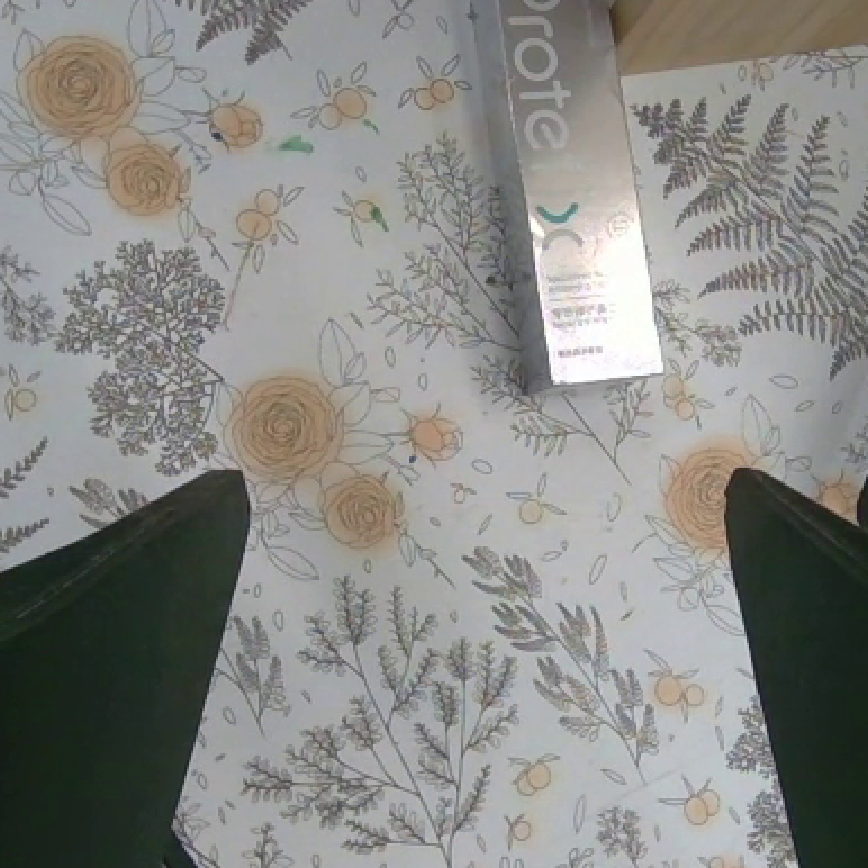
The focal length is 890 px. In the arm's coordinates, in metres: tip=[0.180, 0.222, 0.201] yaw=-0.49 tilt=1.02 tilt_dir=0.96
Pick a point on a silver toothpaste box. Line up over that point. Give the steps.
Silver toothpaste box: pixel (543, 12)
Going straight down, the gripper lands at: (393, 496)
Error right in the image ≈ 0.047 m
Error up in the image ≈ 0.176 m
Image right, in the arm's axes = (cos(yaw), sin(yaw)) = (cos(-0.49), sin(-0.49)) = (0.882, -0.471)
Image up, in the arm's axes = (-sin(yaw), cos(yaw)) = (0.471, 0.882)
Move = error right × image right + error up × image up = 0.047 × (0.882, -0.471) + 0.176 × (0.471, 0.882) = (0.124, 0.133) m
Goal = tip + move = (0.180, 0.222) + (0.124, 0.133) = (0.304, 0.355) m
Length of the move = √(0.124² + 0.133²) = 0.182 m
Lined up to begin with (within 0.02 m)? 0.182 ≥ 0.02, so no
